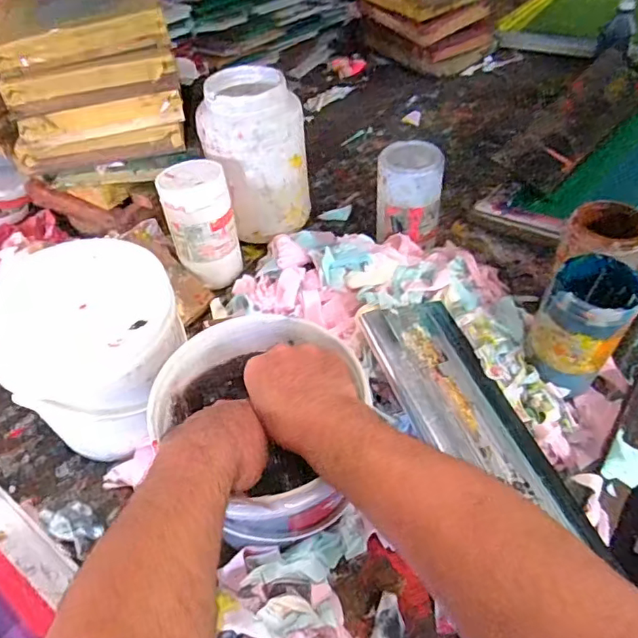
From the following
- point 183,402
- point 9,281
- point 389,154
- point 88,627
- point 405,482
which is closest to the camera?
point 88,627

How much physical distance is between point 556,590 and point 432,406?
300mm

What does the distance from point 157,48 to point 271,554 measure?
682 mm

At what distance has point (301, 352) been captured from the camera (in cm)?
48.4

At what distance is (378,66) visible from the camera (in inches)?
57.13

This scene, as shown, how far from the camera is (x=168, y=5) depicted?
1.122 m

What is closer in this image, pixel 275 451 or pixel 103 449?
pixel 275 451

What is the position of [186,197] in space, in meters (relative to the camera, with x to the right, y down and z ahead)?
(-0.181, -0.167, 0.745)

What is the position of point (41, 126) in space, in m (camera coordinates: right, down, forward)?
(-0.383, -0.265, 0.752)

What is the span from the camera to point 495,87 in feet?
4.426

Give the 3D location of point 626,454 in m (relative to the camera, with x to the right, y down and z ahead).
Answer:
(0.349, 0.154, 0.601)

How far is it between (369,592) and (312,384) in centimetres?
24.0

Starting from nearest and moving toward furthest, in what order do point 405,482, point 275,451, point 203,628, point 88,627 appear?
point 88,627
point 203,628
point 405,482
point 275,451

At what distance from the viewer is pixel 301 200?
0.913m

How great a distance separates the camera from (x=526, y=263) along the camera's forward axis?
88.1 cm

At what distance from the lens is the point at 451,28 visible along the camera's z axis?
137.7cm

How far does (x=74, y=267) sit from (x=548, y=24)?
154.9 cm

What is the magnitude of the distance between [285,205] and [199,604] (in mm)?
702

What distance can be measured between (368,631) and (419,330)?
1.095ft

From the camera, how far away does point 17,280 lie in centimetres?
60.0

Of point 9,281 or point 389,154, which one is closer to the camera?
point 9,281

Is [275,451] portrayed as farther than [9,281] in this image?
No

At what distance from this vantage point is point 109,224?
2.908 feet
